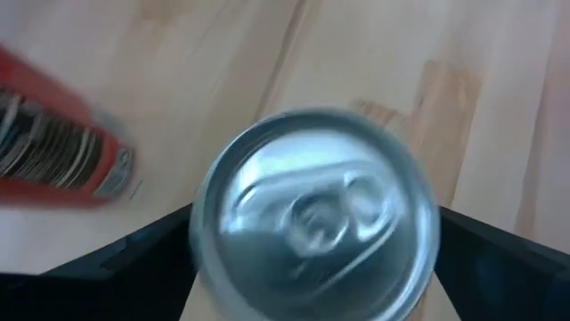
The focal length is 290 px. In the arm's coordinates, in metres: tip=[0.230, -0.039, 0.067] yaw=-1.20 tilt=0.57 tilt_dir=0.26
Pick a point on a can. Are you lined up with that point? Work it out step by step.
Can: pixel (315, 219)
Spot straight below the gripper: (314, 213)
Error right in the image ≈ -0.003 m
Error up in the image ≈ -0.003 m
Image right, in the arm's axes = (cos(yaw), sin(yaw)) = (cos(-1.20), sin(-1.20)) = (0.362, -0.932)
Image up, in the arm's axes = (-sin(yaw), cos(yaw)) = (0.932, 0.362)
Move = error right × image right + error up × image up = -0.003 × (0.362, -0.932) + (-0.003) × (0.932, 0.362) = (-0.004, 0.002) m
Target = tip + move = (0.230, -0.039) + (-0.004, 0.002) = (0.226, -0.037) m
Length of the move = √((-0.004)² + 0.002²) = 0.004 m
Lined up (within 0.02 m)? 0.004 < 0.02, so yes
